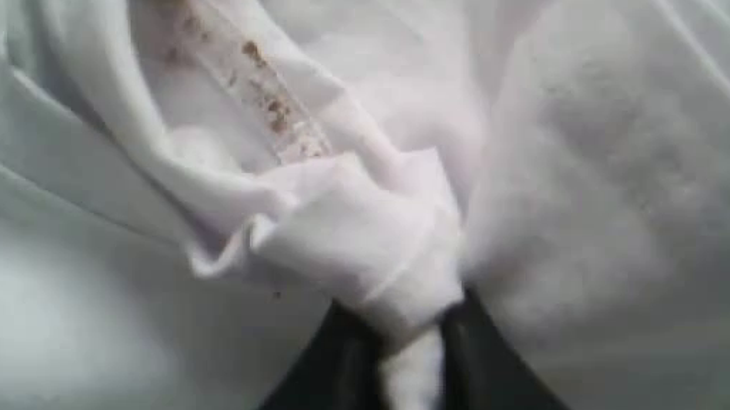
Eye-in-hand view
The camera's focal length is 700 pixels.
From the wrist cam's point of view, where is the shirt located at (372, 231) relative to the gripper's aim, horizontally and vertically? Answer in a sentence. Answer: To point right at the shirt located at (372, 231), I need to shift 6 millimetres left and 23 millimetres up.
